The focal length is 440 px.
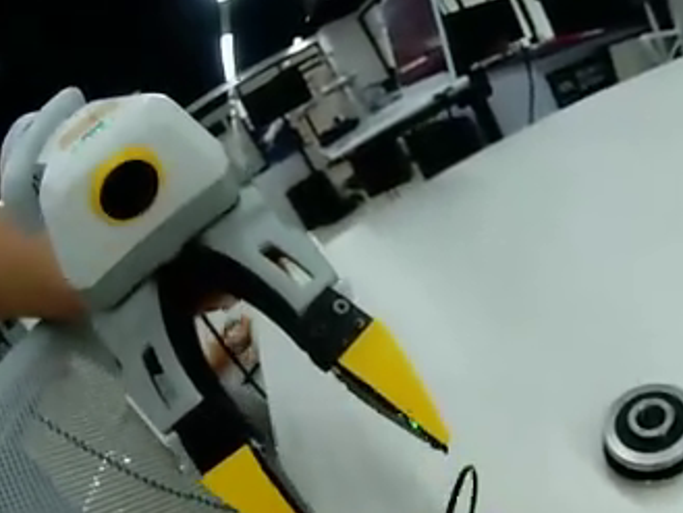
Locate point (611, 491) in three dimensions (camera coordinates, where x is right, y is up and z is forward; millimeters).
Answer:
(104, -93, 131)

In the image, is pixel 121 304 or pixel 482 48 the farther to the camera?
pixel 482 48

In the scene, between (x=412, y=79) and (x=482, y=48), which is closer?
(x=412, y=79)

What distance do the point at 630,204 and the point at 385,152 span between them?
2829 mm

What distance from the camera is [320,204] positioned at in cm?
351.6

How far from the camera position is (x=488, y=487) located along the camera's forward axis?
0.555ft

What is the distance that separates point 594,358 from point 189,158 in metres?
0.211

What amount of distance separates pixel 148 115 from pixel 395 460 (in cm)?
20.0

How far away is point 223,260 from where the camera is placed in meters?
0.171

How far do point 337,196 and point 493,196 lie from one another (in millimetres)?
3050

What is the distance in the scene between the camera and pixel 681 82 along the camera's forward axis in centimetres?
53.6

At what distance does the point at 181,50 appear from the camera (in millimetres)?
3732

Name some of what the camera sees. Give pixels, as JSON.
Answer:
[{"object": "thin black rubber ring", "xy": [461, 499]}]

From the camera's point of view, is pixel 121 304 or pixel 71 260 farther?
pixel 121 304

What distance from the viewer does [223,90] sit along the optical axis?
4535mm

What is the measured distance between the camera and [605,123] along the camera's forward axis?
20.16 inches

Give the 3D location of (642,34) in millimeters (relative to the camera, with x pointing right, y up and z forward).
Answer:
(1393, 1189, 1605)

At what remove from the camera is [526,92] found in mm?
1768
